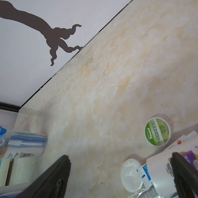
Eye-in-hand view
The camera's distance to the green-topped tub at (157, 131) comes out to 18.9 cm.
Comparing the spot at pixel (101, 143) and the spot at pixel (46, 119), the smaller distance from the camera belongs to the spot at pixel (101, 143).
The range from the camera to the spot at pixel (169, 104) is 19.2 cm.
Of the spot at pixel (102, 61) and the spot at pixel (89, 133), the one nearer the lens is the spot at pixel (89, 133).
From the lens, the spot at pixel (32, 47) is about 54.6 cm away.
